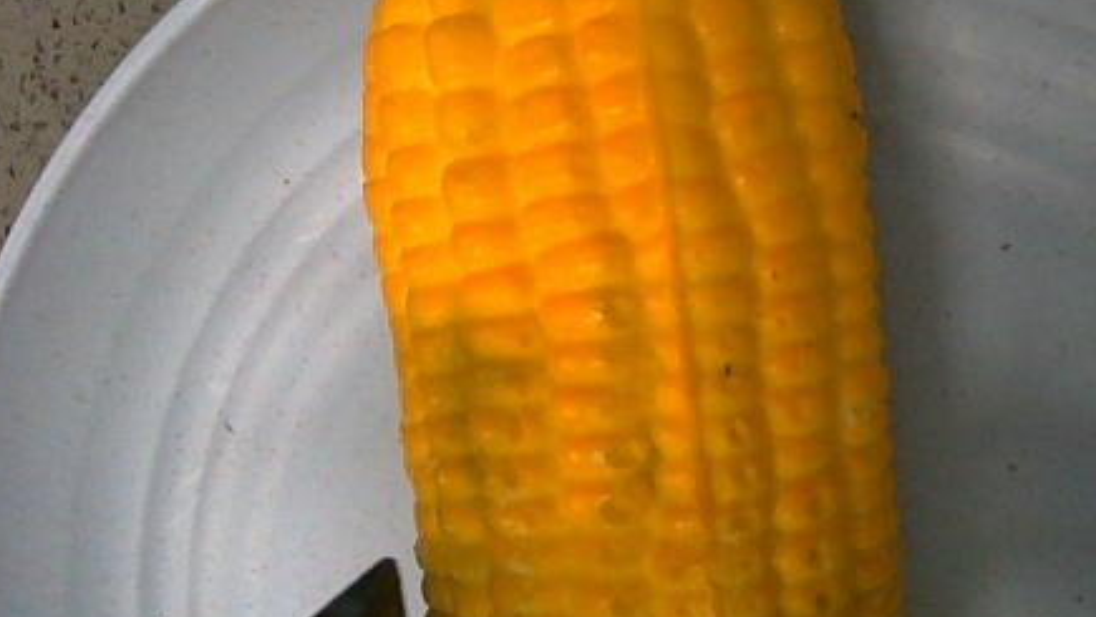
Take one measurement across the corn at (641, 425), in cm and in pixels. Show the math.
Real size: about 4.6 cm
Opposite edges: (404, 448), (886, 403)
Size in pixels = sqrt((886 - 404)^2 + (448 - 403)^2) = 484 px
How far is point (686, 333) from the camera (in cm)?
8.3
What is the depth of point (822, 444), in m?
0.088
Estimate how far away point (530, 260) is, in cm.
8.5
